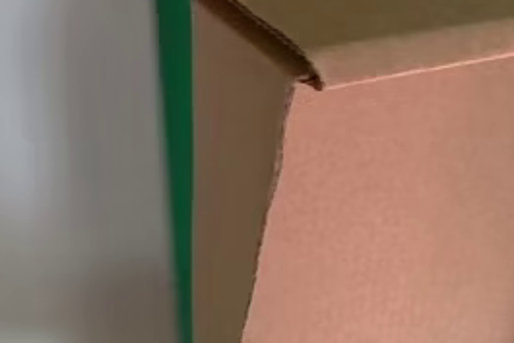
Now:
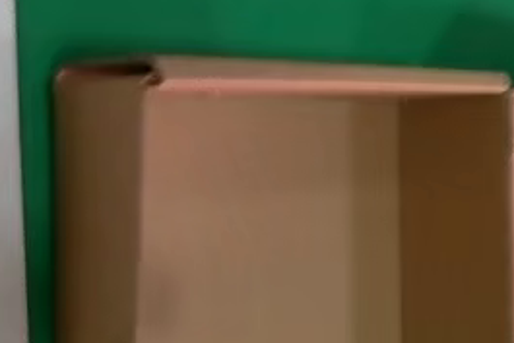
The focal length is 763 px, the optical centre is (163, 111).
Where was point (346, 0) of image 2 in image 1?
out of view
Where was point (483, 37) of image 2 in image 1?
out of view
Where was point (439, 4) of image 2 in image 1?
out of view
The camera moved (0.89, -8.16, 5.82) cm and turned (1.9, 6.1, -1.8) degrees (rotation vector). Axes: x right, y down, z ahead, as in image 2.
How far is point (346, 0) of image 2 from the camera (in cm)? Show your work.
In image 1: out of view, so can't triangulate
Depth by eye ≈ 31.2 cm
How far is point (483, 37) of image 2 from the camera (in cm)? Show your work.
In image 1: out of view, so can't triangulate
Depth by eye ≈ 37.1 cm
